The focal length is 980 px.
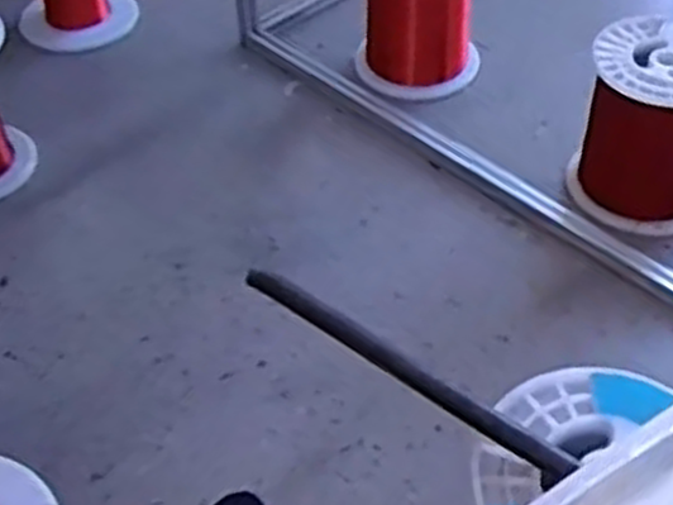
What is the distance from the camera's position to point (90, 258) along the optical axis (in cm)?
141.2

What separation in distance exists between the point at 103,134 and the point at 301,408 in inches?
25.63

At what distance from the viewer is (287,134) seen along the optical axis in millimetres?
1615

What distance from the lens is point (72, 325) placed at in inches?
51.92

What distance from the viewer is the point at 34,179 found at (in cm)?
150.2

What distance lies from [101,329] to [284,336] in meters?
0.240

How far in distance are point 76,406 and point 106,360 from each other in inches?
2.88

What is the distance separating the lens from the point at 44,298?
1.364 meters

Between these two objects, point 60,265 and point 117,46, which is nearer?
point 60,265

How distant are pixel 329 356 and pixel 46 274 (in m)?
0.424

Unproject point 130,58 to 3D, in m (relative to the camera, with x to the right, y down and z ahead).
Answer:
(-0.365, -0.344, 1.735)

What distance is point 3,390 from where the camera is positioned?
124.7 centimetres

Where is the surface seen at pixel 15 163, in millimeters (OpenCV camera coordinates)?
(-488, -136, 1507)

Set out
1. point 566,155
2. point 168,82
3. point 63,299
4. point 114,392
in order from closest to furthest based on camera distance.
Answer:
1. point 114,392
2. point 63,299
3. point 566,155
4. point 168,82

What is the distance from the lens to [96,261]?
141.0cm

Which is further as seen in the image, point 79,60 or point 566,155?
point 79,60

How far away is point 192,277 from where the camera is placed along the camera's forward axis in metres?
1.348

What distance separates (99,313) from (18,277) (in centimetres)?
14.0

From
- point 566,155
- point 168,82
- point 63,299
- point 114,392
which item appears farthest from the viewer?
point 168,82

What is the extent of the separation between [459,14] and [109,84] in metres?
0.607

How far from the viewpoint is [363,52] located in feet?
5.527

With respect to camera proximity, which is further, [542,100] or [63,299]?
[542,100]

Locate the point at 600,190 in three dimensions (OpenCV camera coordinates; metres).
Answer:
(0.384, -0.091, 1.419)
